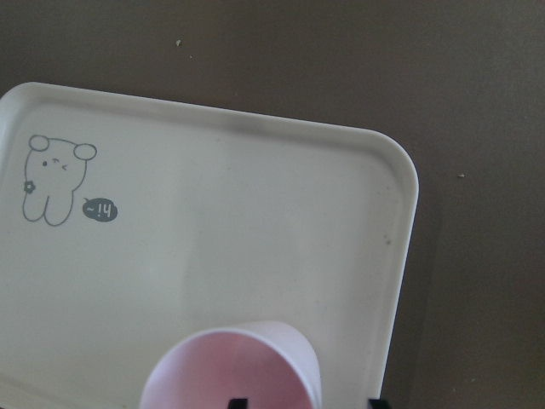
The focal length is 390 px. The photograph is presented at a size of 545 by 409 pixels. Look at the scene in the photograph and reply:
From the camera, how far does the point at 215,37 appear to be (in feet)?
0.893

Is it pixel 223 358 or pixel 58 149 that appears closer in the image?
pixel 223 358

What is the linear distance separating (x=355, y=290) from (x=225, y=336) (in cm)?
8.2

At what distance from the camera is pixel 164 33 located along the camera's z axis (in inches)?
11.09

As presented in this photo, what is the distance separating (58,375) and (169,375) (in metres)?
0.104

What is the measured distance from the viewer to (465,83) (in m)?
0.232

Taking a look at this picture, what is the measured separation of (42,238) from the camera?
0.924 feet

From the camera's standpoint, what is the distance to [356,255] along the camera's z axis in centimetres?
23.1

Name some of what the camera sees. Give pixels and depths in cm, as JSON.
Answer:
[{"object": "cup", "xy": [231, 375], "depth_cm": 23.3}]

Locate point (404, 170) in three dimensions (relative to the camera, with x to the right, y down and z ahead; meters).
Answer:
(0.075, -0.019, 0.225)

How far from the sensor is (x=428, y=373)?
0.217 meters

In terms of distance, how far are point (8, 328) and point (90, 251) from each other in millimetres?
84

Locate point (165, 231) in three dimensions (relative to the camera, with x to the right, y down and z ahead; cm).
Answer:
(-7.1, 1.9, 26.1)

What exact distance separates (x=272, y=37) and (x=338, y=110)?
0.224 ft

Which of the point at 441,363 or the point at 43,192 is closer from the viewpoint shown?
the point at 441,363

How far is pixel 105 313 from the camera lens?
26.3 centimetres

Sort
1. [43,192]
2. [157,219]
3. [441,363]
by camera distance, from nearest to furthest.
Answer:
[441,363]
[157,219]
[43,192]

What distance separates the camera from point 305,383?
217 millimetres
